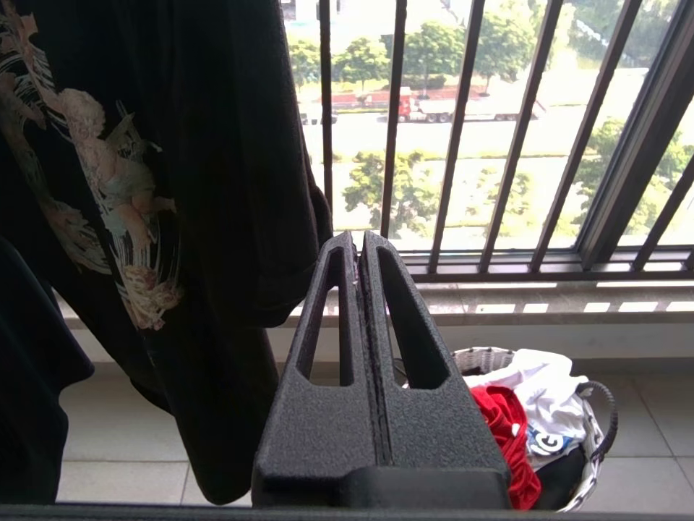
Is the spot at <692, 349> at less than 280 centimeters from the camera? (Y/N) Y
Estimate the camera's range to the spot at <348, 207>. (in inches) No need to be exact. 43 inches
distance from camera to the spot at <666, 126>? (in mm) 967 millimeters
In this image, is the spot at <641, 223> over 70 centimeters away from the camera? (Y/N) Y
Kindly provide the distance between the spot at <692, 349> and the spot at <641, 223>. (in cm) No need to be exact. 40 centimeters
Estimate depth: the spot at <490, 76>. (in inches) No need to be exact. 35 inches
